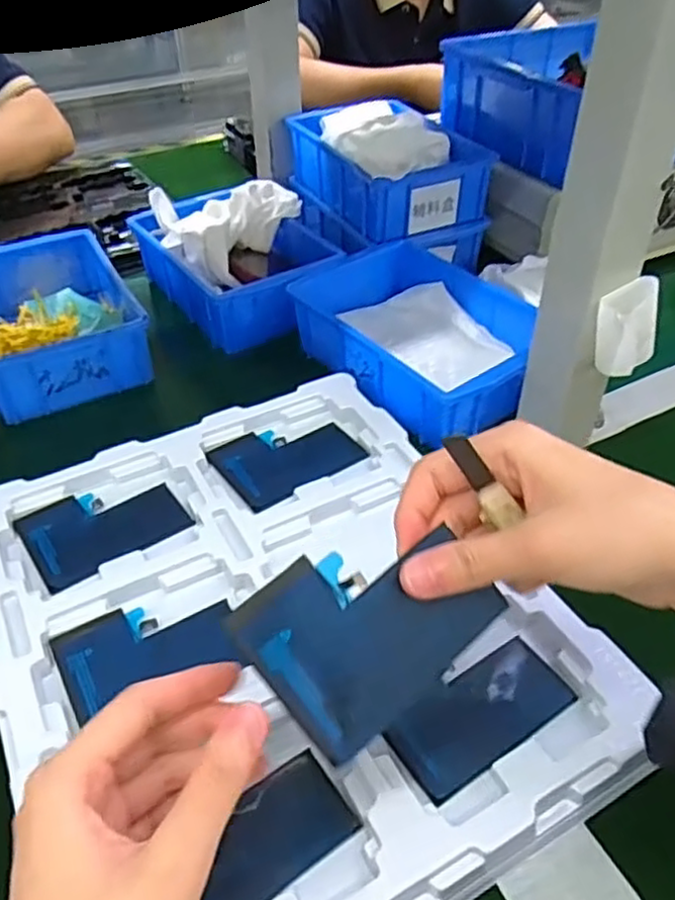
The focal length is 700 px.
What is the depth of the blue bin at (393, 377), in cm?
58.1
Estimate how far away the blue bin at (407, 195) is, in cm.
70.6
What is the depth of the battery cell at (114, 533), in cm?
43.3
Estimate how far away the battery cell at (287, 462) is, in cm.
47.7
